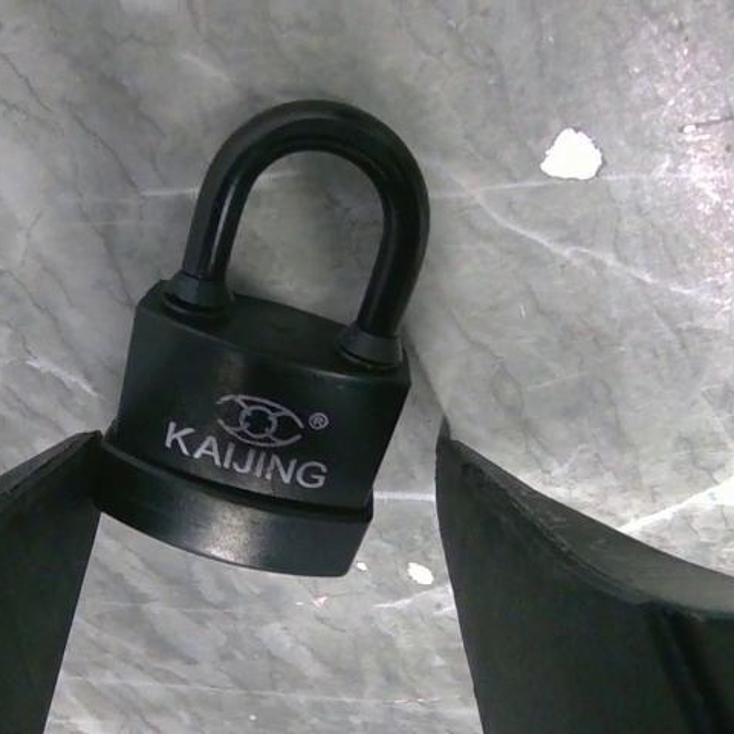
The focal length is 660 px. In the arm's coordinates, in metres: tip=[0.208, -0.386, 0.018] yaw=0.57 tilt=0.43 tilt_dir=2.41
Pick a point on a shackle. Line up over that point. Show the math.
Shackle: at (321, 126)
Where the gripper would land: (268, 448)
Gap right in the image ~ 0.012 m
Gap up in the image ~ 0.070 m
Image right, in the arm's axes = (cos(yaw), sin(yaw)) = (cos(0.57), sin(0.57)) = (0.842, 0.540)
Image up, in the arm's axes = (-sin(yaw), cos(yaw)) = (-0.540, 0.842)
Move = gap right * image right + gap up * image up = 0.012 * (0.842, 0.540) + 0.070 * (-0.540, 0.842) = (-0.028, 0.065) m
Target = tip + move = (0.208, -0.386) + (-0.028, 0.065) = (0.180, -0.321) m
Length of the move = sqrt((-0.028)**2 + 0.065**2) = 0.071 m
Lined up before moving (within 0.02 m)? 0.071 >= 0.02, so no
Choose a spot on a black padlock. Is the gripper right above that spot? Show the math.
Black padlock: at (262, 390)
Where the gripper would land: (268, 448)
Gap right in the image ~ 0.003 m
Gap up in the image ~ 0.028 m
Image right, in the arm's axes = (cos(yaw), sin(yaw)) = (cos(0.57), sin(0.57)) = (0.842, 0.540)
Image up, in the arm's axes = (-sin(yaw), cos(yaw)) = (-0.540, 0.842)
Move = gap right * image right + gap up * image up = 0.003 * (0.842, 0.540) + 0.028 * (-0.540, 0.842) = (-0.013, 0.025) m
Target = tip + move = (0.208, -0.386) + (-0.013, 0.025) = (0.195, -0.361) m
Length of the move = sqrt((-0.013)**2 + 0.025**2) = 0.028 m
Lined up (within 0.02 m)? 0.028 >= 0.02, so no
